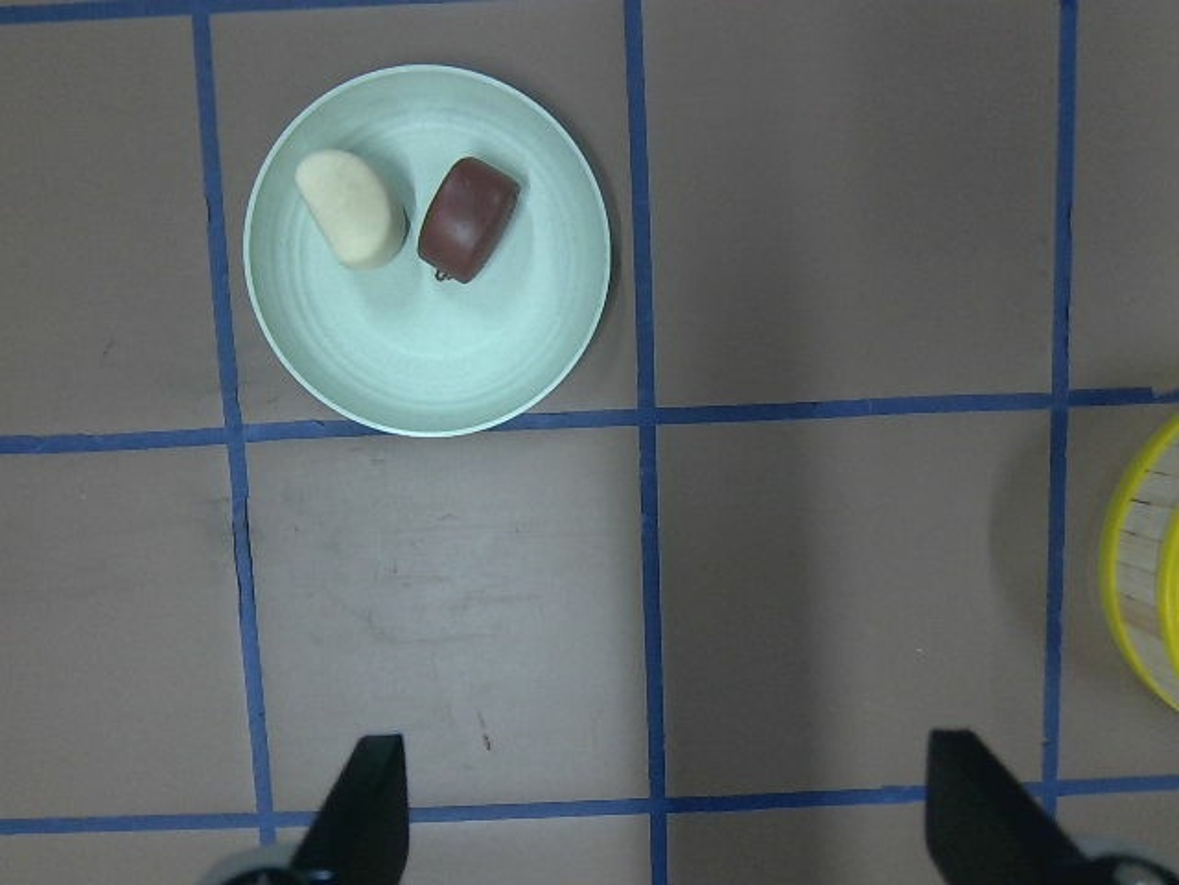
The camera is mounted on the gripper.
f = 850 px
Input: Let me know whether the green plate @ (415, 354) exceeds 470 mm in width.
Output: No.
